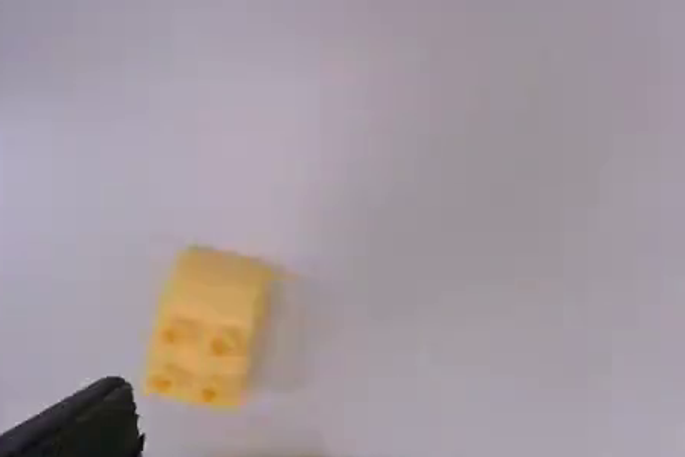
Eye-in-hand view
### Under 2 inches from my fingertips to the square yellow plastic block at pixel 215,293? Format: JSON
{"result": false}

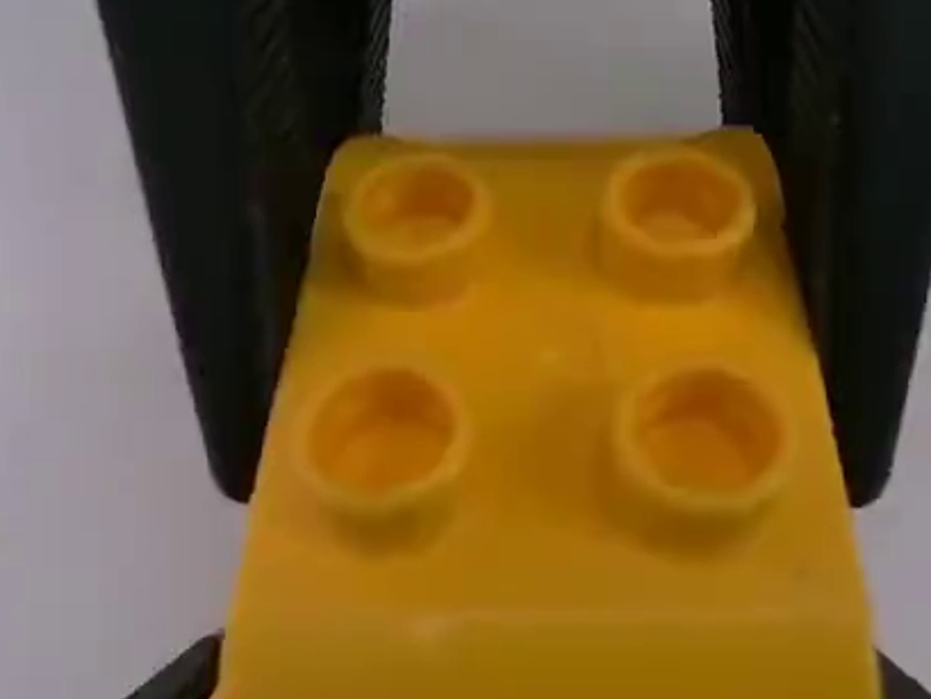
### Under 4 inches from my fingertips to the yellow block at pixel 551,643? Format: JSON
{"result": true}

